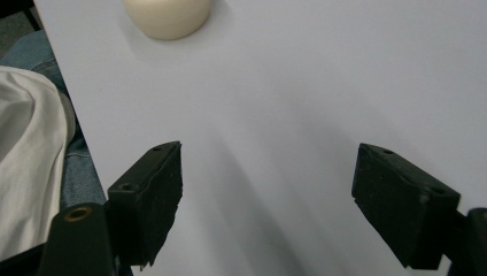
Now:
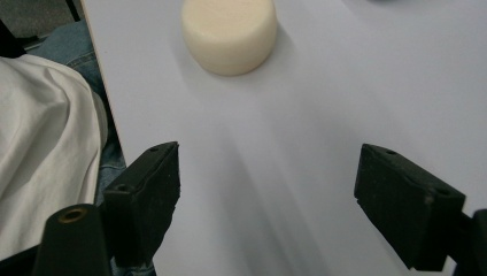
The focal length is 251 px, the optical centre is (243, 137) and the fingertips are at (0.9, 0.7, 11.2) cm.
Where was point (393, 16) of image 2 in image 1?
out of view
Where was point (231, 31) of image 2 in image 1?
out of view
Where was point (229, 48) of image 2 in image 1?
[164, 8]
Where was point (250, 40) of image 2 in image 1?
out of view
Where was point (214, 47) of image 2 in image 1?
[151, 8]
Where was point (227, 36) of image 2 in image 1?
out of view
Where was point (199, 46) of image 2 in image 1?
[137, 9]
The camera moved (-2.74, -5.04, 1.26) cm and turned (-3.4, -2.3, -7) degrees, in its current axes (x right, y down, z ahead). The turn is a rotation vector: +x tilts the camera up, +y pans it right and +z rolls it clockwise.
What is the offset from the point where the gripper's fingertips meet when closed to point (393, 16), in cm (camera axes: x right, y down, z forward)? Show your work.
Match in image 1: out of view, so can't triangulate
Depth by eye ≈ 18.4 cm
Right of the camera ≈ 11.2 cm
Down from the camera ≈ -9.0 cm
Offset = (right, down, depth) - fingertips = (11.2, -9.0, 18.4) - (0.9, 0.7, 11.2) = (10.3, -9.7, 7.2) cm
Would the fingertips close on that exact spot? no
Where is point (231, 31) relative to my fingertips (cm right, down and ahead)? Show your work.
Match in image 1: out of view, so can't triangulate
Depth by eye ≈ 15.1 cm
Right of the camera = (x - centre x) × depth / focal length = (231 - 243) × 15.1 / 251 = -0.7 cm
Down from the camera = (y - centre y) × depth / focal length = (31 - 137) × 15.1 / 251 = -6.4 cm
Offset = (right, down, depth) - fingertips = (-0.7, -6.4, 15.1) - (0.9, 0.7, 11.2) = (-1.6, -7.1, 3.9) cm
Would the fingertips close on that exact spot? no
